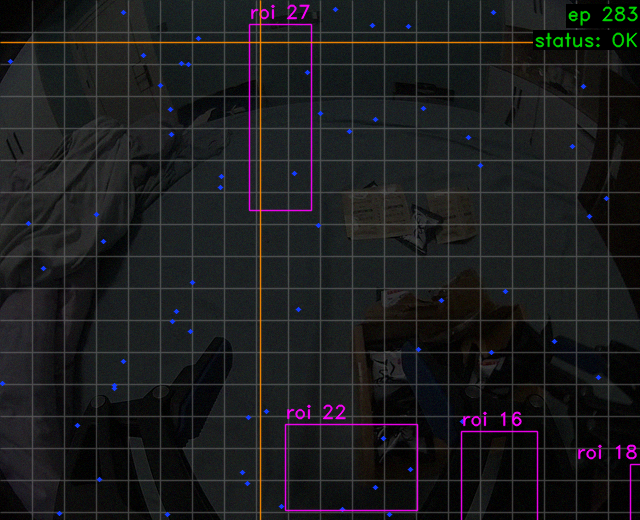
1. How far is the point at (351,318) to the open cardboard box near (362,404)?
0.124m
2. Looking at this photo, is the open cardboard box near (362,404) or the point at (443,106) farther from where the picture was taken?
the point at (443,106)
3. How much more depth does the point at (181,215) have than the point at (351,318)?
0.151m
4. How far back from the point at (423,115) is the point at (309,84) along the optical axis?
0.706m
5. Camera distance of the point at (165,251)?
0.368m
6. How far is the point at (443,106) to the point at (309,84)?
1.050m
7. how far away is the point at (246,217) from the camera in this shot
0.391m
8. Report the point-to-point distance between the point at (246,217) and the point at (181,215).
0.153m
